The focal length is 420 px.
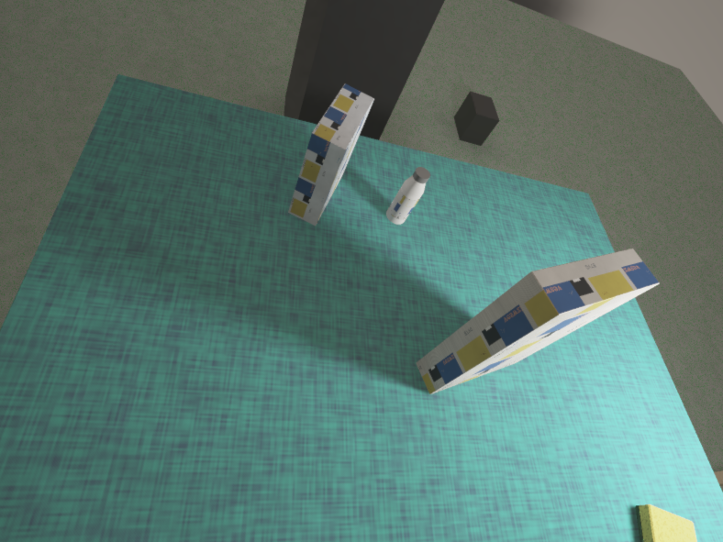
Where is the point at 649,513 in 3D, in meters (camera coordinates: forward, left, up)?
(0.674, -0.466, -0.392)

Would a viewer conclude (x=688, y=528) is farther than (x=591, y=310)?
Yes

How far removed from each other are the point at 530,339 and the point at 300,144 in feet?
2.017

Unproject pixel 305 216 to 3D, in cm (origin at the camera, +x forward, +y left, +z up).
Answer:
(77.9, 10.5, 10.2)

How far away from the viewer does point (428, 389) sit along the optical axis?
68.5 centimetres

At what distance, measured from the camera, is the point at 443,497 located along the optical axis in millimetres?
603

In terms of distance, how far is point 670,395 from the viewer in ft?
2.844

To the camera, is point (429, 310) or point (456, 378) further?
point (429, 310)

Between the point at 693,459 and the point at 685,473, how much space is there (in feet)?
0.145

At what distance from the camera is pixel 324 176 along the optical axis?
27.17 inches

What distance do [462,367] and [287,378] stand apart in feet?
0.845

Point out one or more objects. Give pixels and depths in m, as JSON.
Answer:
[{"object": "sponge", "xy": [663, 528], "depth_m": 0.665}, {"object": "bottle", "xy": [407, 196], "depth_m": 0.800}, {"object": "box", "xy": [535, 315], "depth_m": 0.473}]

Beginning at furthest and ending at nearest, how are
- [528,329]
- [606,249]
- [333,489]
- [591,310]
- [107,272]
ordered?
1. [606,249]
2. [107,272]
3. [333,489]
4. [591,310]
5. [528,329]

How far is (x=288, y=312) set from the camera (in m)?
0.676

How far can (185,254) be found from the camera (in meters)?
0.670

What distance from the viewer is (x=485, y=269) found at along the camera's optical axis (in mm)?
882

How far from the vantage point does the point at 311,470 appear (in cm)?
56.4

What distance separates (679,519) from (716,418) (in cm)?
196.7
